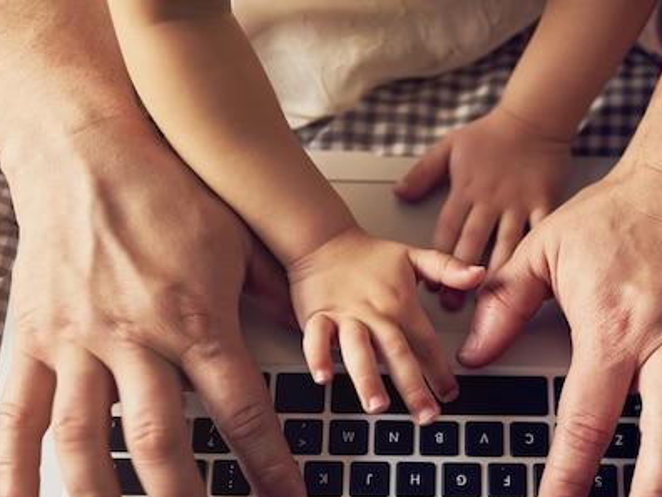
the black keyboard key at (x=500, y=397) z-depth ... 61.6 centimetres
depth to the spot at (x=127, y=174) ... 61.6 centimetres
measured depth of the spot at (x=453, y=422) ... 61.0 centimetres
